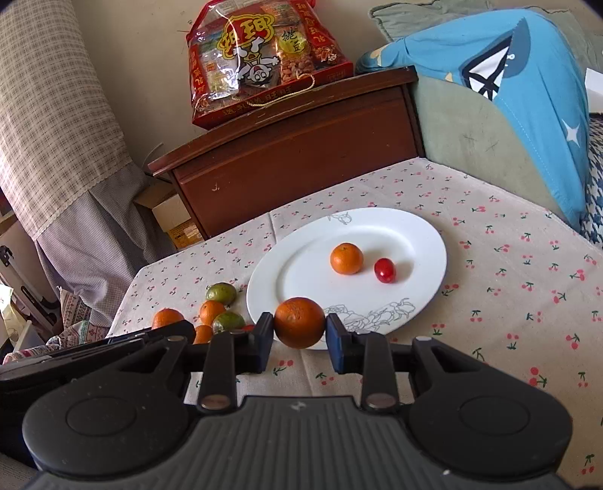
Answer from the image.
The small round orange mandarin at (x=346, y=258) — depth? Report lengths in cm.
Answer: I'd estimate 26.4 centimetres.
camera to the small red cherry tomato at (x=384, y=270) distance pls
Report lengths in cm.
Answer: It's 23.9 centimetres away.
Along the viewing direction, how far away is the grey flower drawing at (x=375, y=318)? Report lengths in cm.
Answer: Somewhere near 21.0 centimetres.
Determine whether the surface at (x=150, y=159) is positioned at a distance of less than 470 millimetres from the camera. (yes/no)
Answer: no
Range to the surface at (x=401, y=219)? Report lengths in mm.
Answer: I'd estimate 300 millimetres.
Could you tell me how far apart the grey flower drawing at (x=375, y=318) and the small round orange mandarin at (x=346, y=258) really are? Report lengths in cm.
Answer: Approximately 7.2 centimetres.
